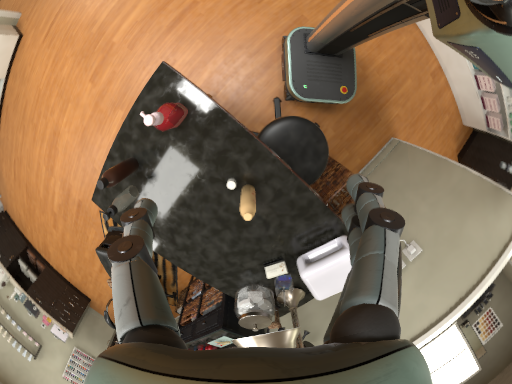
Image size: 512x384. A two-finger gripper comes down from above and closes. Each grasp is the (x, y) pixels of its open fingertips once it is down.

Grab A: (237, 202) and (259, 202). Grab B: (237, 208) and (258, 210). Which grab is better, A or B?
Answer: B

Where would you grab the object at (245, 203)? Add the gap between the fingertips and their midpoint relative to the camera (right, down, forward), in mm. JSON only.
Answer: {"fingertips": [[232, 209], [263, 207]], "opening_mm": 84, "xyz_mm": [-21, 45, 516]}

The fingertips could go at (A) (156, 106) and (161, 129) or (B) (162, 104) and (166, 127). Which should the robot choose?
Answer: A

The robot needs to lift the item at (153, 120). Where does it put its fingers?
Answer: [[150, 127], [154, 108]]

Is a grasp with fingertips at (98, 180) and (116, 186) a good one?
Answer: Yes

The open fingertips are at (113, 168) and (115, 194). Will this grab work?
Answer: No

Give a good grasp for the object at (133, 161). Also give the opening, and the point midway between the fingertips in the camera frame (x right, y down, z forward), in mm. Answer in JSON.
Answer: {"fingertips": [[103, 170], [112, 188]], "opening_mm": 58, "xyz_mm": [-415, -34, 438]}

